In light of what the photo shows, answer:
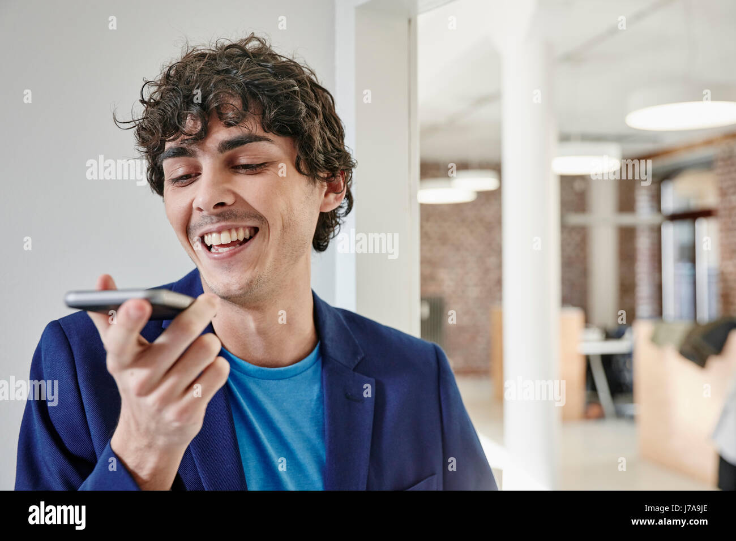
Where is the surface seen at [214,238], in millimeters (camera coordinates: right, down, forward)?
(-265, -55, 1004)

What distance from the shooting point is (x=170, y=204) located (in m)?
1.03

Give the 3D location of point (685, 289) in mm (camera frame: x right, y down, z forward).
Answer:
(3497, 209, 6410)

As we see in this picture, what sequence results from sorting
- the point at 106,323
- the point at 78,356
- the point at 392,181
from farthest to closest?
the point at 392,181
the point at 78,356
the point at 106,323

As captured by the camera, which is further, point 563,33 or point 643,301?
point 643,301

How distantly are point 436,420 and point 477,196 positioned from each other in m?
6.42

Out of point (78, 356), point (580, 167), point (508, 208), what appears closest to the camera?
point (78, 356)

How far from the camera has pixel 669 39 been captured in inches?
133

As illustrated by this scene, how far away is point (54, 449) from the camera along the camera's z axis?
972 mm

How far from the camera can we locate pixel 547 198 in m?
2.39

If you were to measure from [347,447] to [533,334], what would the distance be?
1.55 m

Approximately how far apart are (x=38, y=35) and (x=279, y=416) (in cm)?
81

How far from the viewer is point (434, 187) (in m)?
5.06

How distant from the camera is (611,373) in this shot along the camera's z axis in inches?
224

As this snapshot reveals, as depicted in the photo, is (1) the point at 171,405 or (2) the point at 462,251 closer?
(1) the point at 171,405

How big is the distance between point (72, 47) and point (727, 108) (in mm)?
2235

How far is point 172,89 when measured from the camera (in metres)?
1.06

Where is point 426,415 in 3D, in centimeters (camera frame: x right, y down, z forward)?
(12, 30, 120)

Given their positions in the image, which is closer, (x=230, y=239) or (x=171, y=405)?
(x=171, y=405)

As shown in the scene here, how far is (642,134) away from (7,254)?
6.02 meters

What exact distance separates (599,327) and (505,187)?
14.8 ft

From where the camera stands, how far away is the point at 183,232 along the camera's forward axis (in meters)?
1.02

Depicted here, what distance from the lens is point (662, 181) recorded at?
21.7 feet
